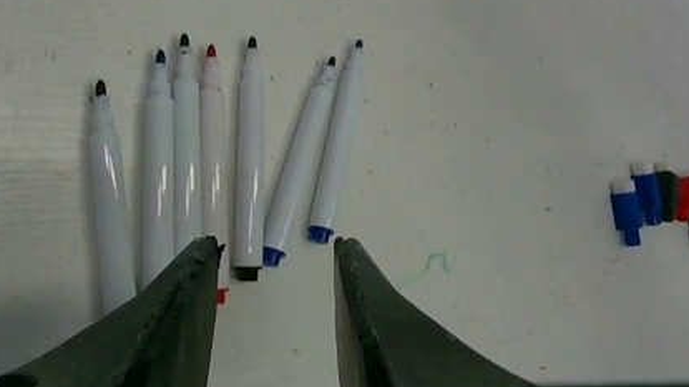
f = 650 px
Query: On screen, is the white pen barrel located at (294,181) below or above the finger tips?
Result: above
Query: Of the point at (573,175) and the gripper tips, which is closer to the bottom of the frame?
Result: the gripper tips
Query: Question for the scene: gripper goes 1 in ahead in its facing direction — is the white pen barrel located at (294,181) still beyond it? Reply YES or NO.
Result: YES
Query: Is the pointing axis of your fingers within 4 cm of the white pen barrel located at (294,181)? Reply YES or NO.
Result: NO
